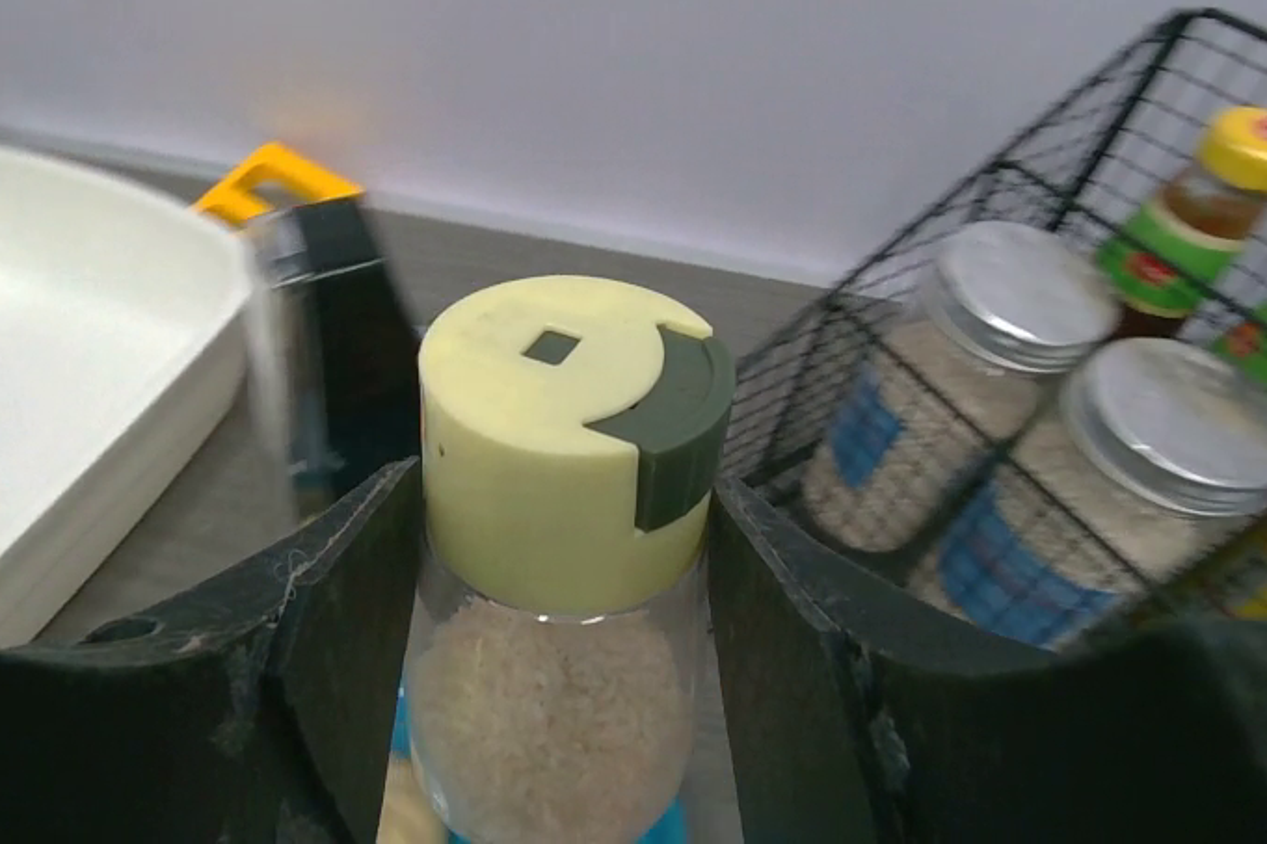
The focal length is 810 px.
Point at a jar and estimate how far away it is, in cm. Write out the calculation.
Pixel: (1262, 151)
Opposite edges: (1162, 186), (1238, 252)
Apparent size = √((1238 − 1162)² + (252 − 186)²) = 101 px
Physical size ≈ 3.3 cm
Depth = focal length × physical size / apparent size = 810 × 3.3 / 101 = 26.5 cm
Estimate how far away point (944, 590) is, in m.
0.315
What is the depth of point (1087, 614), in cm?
26.6
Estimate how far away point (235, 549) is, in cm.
38.9
